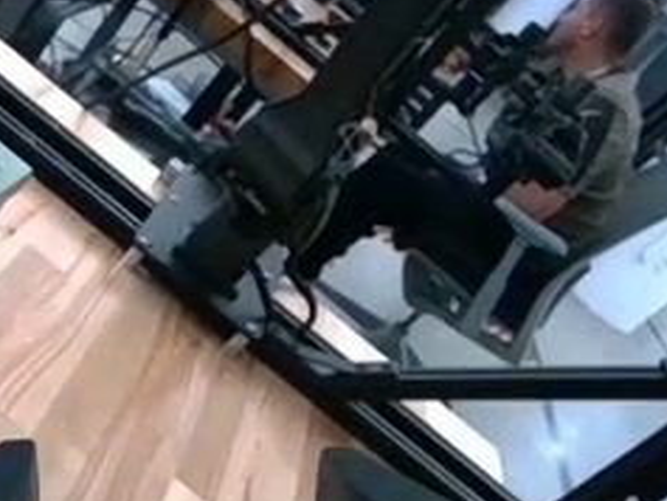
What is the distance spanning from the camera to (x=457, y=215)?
2653mm

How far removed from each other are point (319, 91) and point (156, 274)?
18.8cm

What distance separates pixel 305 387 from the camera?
0.755 m

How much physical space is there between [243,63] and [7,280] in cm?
115.3

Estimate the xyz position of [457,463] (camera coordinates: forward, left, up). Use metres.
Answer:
(0.835, -0.104, -0.188)

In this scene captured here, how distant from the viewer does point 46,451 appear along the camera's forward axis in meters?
0.481

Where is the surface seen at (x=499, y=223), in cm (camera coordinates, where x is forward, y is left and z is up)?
(269.3, -43.1, 6.6)

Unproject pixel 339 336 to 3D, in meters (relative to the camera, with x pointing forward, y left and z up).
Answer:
(0.902, -0.001, -0.083)

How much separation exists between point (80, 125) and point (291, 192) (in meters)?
0.244

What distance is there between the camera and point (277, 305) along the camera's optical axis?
0.797 meters

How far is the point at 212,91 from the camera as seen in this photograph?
321.6 centimetres

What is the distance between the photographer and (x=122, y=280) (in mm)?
683

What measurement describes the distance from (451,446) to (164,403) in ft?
1.092

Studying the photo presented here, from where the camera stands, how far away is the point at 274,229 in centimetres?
71.3

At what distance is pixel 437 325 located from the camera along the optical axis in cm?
332.3

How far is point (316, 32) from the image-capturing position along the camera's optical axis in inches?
75.22

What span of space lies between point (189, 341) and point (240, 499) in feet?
0.486

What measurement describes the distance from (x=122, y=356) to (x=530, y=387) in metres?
0.323
